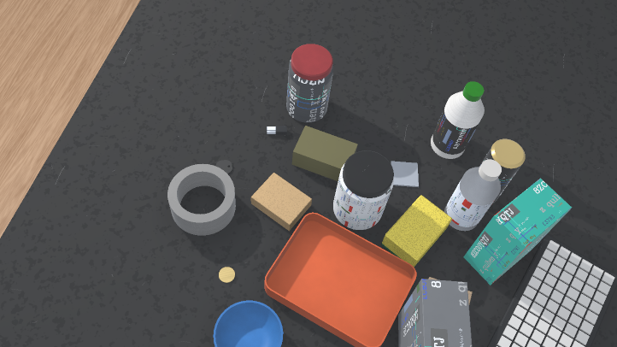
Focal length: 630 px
Give the range difference of the bottle at [458, 121] relative to the box at [434, 332]. Measure in inches.

approximately 9 in

Give the range difference of the spot at [402, 173] relative to the jar at [363, 190]. Measure in inches.

approximately 6 in

What is the depth value of the spot at [406, 293] in inches?

approximately 38 in

The spot at [219, 277]: more than 70 in from the lens or not?

no

Give the depth of the spot at [249, 307] relative to the camera. Measure in inches.

approximately 37 in

What's the range from the camera to the spot at [426, 192] in inches?

approximately 42 in

